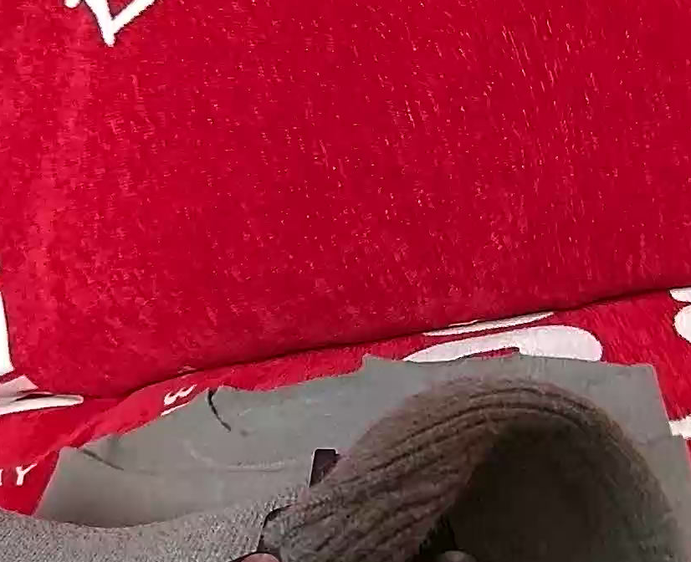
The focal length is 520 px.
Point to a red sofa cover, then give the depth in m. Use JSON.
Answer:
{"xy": [449, 100], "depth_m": 0.275}

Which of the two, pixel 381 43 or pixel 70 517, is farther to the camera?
pixel 70 517

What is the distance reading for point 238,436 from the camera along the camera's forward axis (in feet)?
1.11

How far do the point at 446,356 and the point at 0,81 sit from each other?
465mm

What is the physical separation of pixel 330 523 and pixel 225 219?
0.28m

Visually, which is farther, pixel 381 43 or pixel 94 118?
pixel 94 118

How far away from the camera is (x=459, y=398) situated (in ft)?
0.31

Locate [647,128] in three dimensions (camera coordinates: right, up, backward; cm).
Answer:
(17.0, 9.1, -24.9)

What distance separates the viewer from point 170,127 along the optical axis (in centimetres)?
32.3

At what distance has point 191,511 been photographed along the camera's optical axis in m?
0.29

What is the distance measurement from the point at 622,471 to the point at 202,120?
30.5cm

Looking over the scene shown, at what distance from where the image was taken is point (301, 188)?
0.31m

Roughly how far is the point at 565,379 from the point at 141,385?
38.2 cm

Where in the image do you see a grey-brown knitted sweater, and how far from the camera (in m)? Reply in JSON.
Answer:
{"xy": [503, 392], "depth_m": 0.094}

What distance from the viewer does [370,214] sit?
310mm

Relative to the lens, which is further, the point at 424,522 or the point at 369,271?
the point at 369,271

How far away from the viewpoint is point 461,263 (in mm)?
317

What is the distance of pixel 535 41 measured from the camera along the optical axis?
0.25 metres

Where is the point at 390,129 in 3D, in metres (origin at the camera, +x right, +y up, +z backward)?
(0.025, 0.088, -0.288)
